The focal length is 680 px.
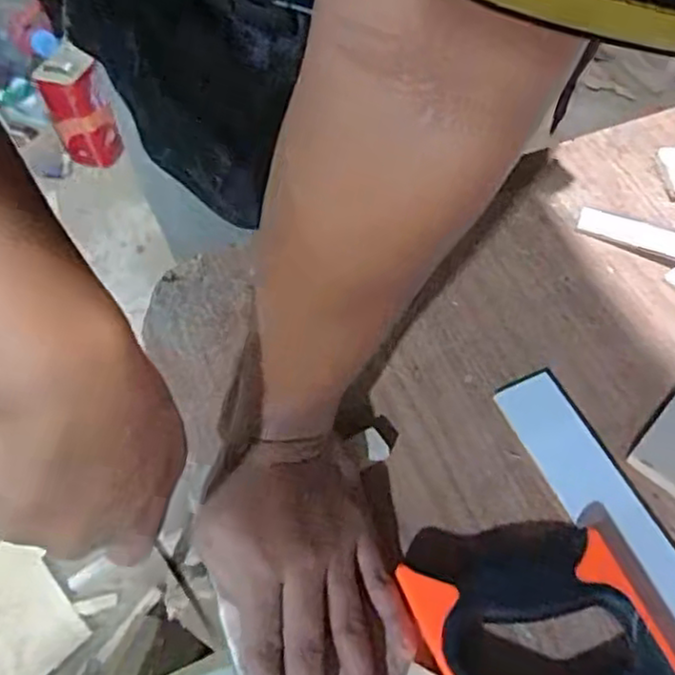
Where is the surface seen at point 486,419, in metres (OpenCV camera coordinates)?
(0.100, 0.054, 0.446)

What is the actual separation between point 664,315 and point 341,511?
0.279m

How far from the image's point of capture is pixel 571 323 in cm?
48.0

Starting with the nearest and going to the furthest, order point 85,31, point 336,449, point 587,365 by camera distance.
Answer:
point 336,449 → point 587,365 → point 85,31

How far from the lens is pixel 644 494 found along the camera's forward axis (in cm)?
41.3

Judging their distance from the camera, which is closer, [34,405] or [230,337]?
[34,405]

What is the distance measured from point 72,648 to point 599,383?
94.5 cm

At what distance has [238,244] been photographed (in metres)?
0.535

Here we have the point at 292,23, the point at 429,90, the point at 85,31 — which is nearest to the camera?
the point at 429,90

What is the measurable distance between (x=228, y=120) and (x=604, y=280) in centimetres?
29.5

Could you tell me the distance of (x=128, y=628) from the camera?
1076mm

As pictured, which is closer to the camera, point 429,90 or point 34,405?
point 429,90

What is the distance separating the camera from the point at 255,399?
0.366 meters

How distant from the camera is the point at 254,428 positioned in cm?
38.4

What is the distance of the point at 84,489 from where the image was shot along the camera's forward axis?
0.261 metres

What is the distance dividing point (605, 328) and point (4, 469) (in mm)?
387

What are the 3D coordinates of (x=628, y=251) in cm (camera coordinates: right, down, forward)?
(22.9, -6.8, 51.8)

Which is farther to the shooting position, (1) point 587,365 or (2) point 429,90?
(1) point 587,365

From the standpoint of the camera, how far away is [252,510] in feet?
1.196

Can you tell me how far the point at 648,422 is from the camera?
431mm

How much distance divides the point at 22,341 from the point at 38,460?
47 mm

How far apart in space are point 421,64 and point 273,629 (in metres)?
0.285

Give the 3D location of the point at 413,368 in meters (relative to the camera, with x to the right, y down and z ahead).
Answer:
(0.054, 0.021, 0.472)
